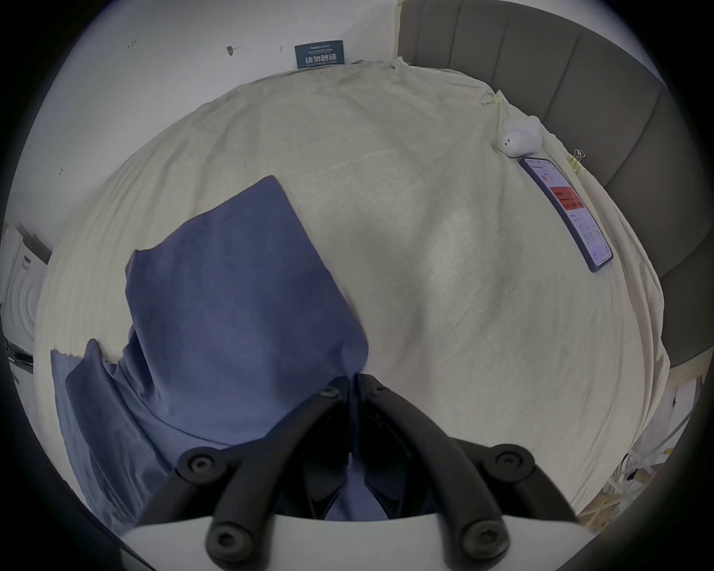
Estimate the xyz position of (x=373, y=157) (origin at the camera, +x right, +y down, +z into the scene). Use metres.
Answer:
(0.015, -0.119, 0.172)

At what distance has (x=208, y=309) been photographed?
0.119 meters

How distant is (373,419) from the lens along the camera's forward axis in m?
0.074

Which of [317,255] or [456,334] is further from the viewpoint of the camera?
[317,255]

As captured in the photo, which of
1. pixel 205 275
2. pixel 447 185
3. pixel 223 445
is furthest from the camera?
pixel 447 185

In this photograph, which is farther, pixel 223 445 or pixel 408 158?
pixel 408 158

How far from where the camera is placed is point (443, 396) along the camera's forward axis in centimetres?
10.0

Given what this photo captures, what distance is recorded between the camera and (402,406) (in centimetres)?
7.3

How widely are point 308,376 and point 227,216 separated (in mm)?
139

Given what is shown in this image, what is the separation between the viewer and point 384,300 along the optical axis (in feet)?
0.395

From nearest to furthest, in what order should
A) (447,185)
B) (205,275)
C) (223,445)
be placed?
1. (223,445)
2. (205,275)
3. (447,185)

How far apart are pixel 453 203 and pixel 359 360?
0.439 feet

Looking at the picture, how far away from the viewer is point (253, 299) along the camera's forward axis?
0.121 metres

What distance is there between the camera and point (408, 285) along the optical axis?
0.404 feet

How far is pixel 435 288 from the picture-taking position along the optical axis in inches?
4.81

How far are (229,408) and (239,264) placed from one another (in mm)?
94

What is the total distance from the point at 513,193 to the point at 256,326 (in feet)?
0.799

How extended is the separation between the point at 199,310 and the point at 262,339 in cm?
5.6

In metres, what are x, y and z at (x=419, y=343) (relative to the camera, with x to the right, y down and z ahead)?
(0.034, 0.032, 0.111)

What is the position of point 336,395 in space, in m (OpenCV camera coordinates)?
(-0.009, 0.048, 0.084)

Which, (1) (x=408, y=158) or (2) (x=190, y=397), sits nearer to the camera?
(2) (x=190, y=397)

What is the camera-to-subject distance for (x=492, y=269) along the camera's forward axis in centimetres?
12.6

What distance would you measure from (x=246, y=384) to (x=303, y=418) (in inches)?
2.26
